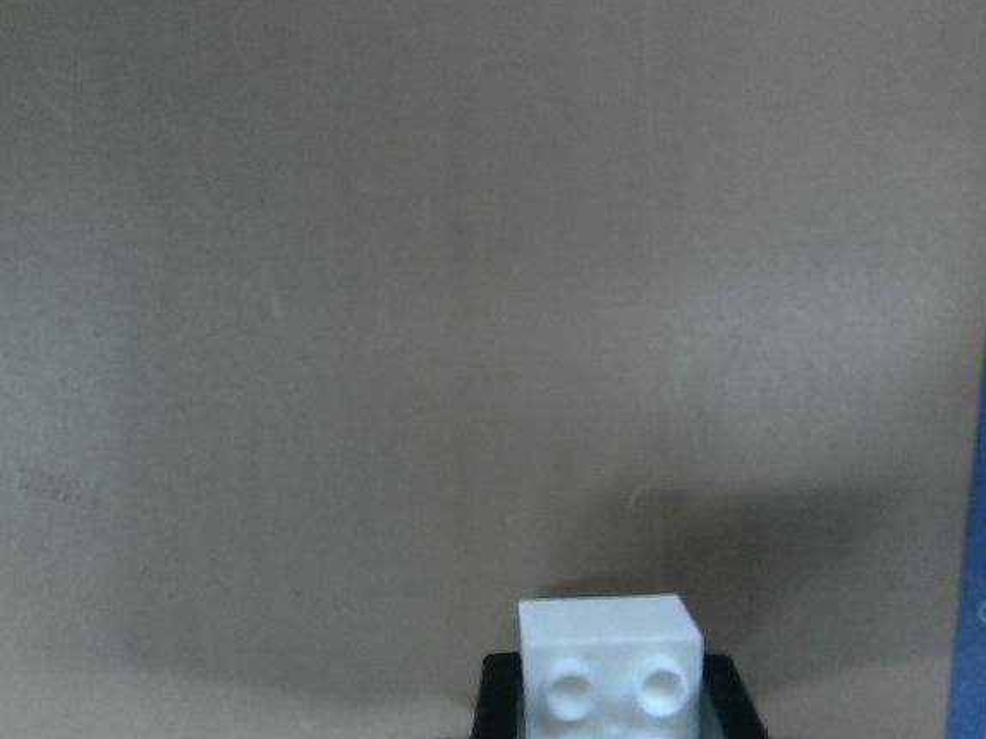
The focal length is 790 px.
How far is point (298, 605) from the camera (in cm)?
17.4
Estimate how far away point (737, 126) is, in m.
0.162
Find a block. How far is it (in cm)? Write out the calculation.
Position in the image: (612, 665)
Endpoints: (523, 702), (697, 701)
Apparent size = √((697 − 523)² + (702 − 701)²) = 174 px
True size ≈ 3.2 cm
Depth = focal length × true size ÷ apparent size = 790 × 3.2 ÷ 174 = 14.5 cm
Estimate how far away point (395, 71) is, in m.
0.156
